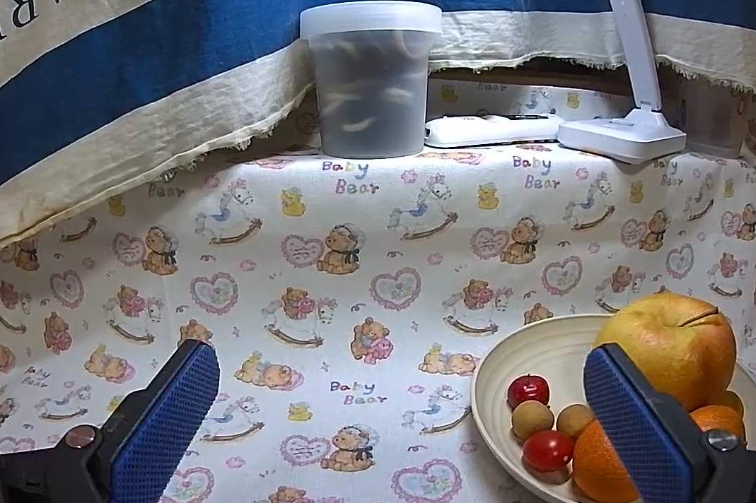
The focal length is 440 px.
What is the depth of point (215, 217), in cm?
27.4
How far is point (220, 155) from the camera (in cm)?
28.1
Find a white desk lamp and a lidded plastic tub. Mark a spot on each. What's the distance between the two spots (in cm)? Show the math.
White desk lamp: at (624, 135), depth: about 29.9 cm
Lidded plastic tub: at (369, 78), depth: about 28.0 cm
Gap across the image: about 19.6 cm
Depth gap = 29.9 - 28.0 = 1.9 cm
Total distance = sqrt(gap across the image^2 + depth gap^2) = sqrt(19.6^2 + 1.9^2) = 19.7 cm
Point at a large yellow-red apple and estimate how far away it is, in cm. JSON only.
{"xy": [670, 361], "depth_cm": 17.6}
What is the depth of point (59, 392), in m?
0.231
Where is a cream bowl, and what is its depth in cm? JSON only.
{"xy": [491, 382], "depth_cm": 25.9}
